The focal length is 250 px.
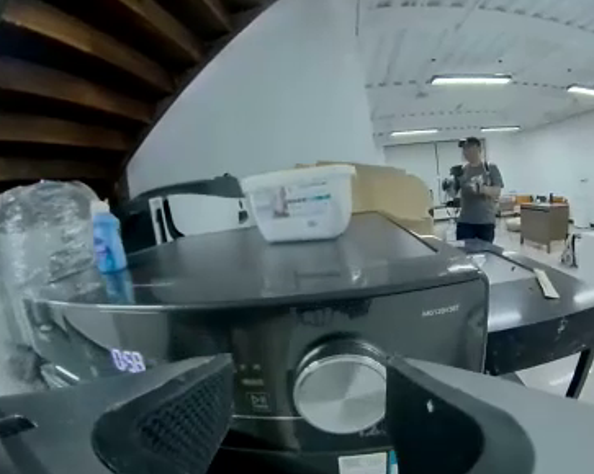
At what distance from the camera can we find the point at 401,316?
0.461 ft

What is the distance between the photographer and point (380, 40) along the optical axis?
2.30 metres

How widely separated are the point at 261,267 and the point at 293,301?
0.09 metres

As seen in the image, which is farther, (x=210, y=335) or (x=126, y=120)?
(x=126, y=120)

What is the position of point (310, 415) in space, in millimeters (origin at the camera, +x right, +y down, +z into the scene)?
(8, 115, 137)

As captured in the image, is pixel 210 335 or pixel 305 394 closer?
pixel 305 394

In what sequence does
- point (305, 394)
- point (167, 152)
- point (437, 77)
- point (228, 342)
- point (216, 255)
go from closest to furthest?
point (305, 394)
point (228, 342)
point (216, 255)
point (167, 152)
point (437, 77)

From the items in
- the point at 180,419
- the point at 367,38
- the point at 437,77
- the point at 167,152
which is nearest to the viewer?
the point at 180,419

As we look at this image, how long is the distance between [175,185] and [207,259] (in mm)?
1060

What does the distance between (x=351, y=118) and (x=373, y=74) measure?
2341 millimetres

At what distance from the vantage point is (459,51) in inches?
93.39

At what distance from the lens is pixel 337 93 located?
1.53 meters

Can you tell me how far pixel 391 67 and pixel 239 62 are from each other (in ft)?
8.54

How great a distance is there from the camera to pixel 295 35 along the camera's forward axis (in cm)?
138.2

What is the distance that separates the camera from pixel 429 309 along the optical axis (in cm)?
13.8

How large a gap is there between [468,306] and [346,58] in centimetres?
188.5

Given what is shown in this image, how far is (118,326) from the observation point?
17.5cm

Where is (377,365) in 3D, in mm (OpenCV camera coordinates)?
(47, 76, 132)

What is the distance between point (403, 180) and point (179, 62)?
157.3 cm

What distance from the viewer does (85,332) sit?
0.18m

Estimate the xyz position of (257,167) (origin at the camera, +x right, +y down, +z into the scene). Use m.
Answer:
(-0.261, -0.464, 1.597)

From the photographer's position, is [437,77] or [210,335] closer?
[210,335]

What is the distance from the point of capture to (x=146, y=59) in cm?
117.0
